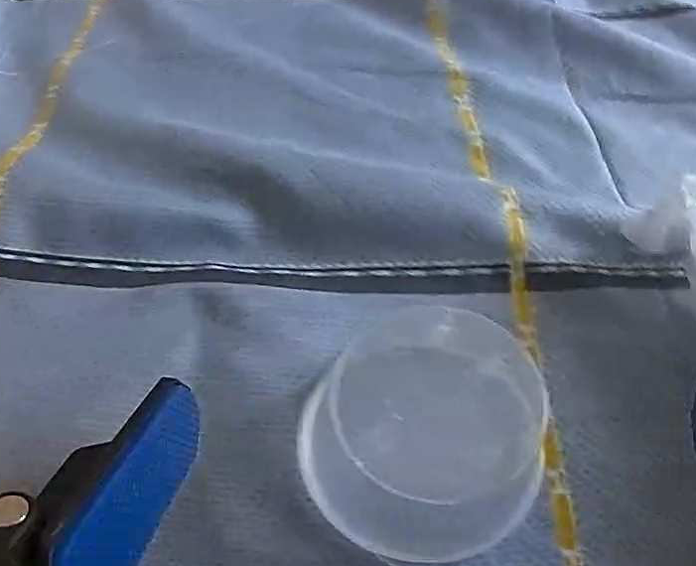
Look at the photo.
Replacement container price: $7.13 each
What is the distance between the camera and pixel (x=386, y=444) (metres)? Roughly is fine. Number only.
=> 0.14
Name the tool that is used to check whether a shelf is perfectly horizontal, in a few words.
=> A spirit level
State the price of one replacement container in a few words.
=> $7.13 each
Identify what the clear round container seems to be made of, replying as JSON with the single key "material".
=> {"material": "plastic"}
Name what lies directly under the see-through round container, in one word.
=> Fabric
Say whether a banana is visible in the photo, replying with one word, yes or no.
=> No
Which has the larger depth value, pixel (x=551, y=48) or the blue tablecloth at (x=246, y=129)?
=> pixel (x=551, y=48)
